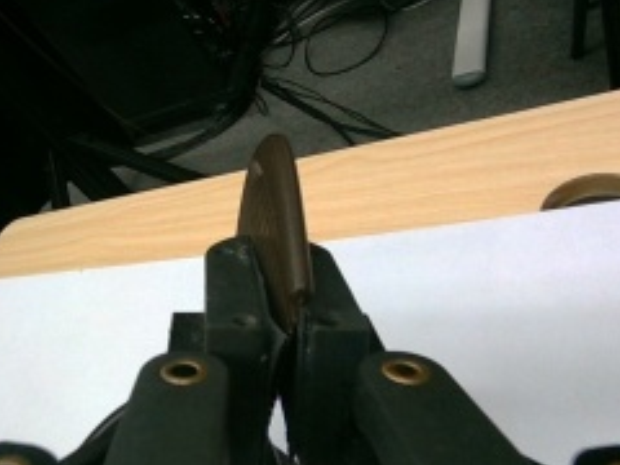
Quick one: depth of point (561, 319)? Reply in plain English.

The picture puts point (561, 319) at a depth of 0.26 metres.

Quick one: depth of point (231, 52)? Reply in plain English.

The picture puts point (231, 52) at a depth of 1.69 metres.

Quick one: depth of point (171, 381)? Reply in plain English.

The picture puts point (171, 381) at a depth of 0.07 metres.

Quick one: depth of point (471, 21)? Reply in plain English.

The picture puts point (471, 21) at a depth of 1.43 metres.

